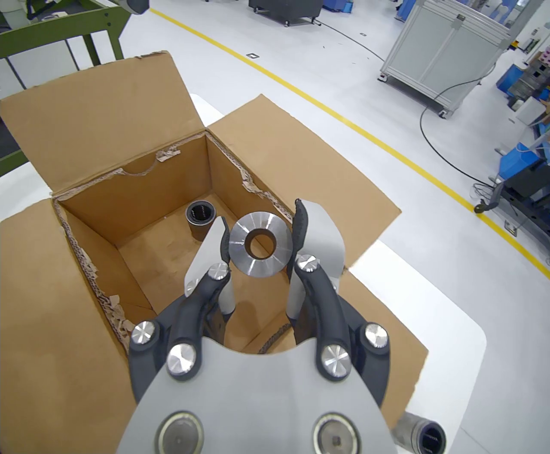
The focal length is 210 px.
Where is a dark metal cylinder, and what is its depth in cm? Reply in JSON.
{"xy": [201, 212], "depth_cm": 37.2}
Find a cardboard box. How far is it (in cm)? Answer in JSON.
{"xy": [84, 284], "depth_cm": 19.7}
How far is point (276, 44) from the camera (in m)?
2.528
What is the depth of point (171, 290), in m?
0.346
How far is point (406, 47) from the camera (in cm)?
215.8
